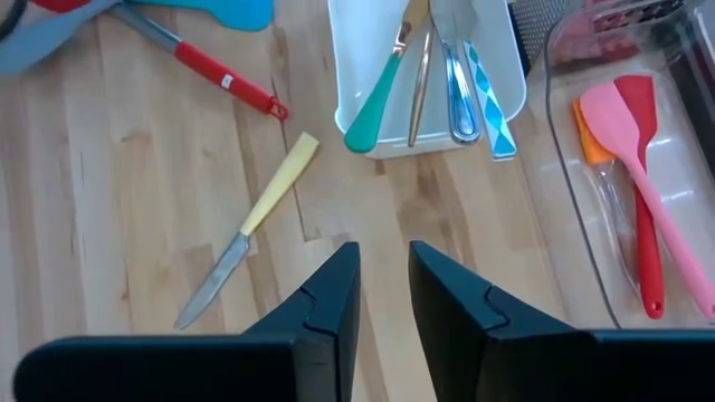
(1) To bring the pink spatula at (611, 123) and the gripper together by moving only the pink spatula at (611, 123), which way should it go in the camera view: right or left?
Solution: left
(2) Seen from the wrist camera, if a straight sideways move brings the gripper against the red spatula at (634, 85), which side of the red spatula at (634, 85), right or left, gets touched?
Solution: left
